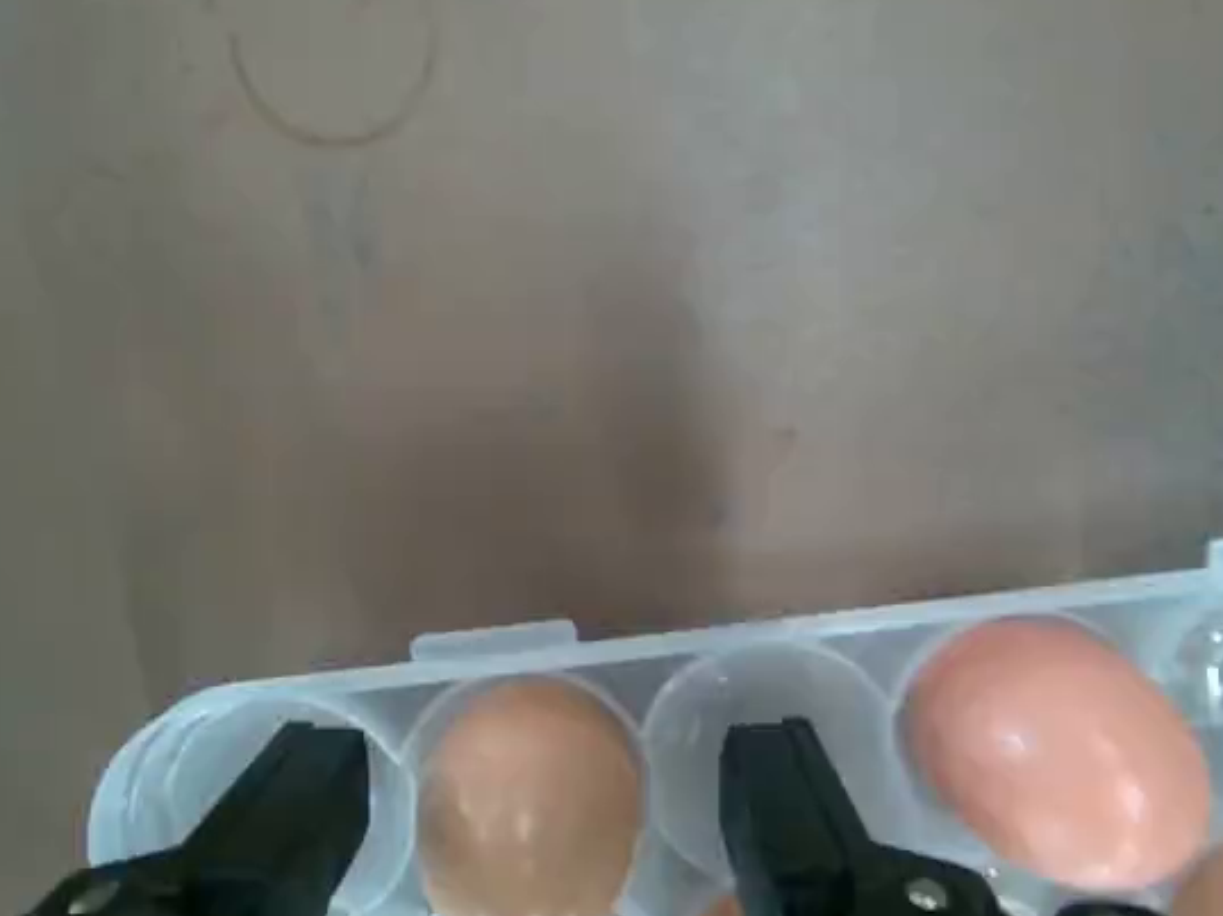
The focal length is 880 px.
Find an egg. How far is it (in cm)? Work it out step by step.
Position in the image: (528, 812)
Opposite edges: (417, 828), (643, 813)
Span in pixels = √((643 - 417)² + (828 - 813)²) = 226 px
Real span ≈ 4.1 cm
Distance from the camera = focal length · real span / span in pixels = 880 · 4.1 / 226 = 16.0 cm
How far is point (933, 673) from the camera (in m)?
0.164
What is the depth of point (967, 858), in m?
0.175
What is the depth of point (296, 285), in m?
0.186
